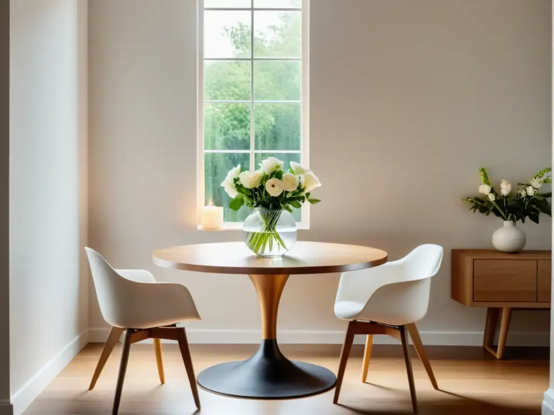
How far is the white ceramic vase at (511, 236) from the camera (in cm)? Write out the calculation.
Edges: (491, 236), (526, 236)
True size ≈ 20.8 cm
Size in pixels = 526 - 491 = 35 px
Focal length ≈ 610 px
Depth = focal length × true size / size in pixels = 610 × 20.8 / 35 = 362.5 cm
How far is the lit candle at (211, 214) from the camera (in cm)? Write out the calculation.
Edges: (210, 198), (210, 230)
True size ≈ 20.5 cm
Size in pixels = 230 - 198 = 32 px
Depth = focal length × true size / size in pixels = 610 × 20.5 / 32 = 390.8 cm
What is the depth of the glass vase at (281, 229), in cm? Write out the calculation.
Edges: (242, 229), (297, 229)
True size ≈ 25.9 cm
Size in pixels = 297 - 242 = 55 px
Depth = focal length × true size / size in pixels = 610 × 25.9 / 55 = 287.3 cm
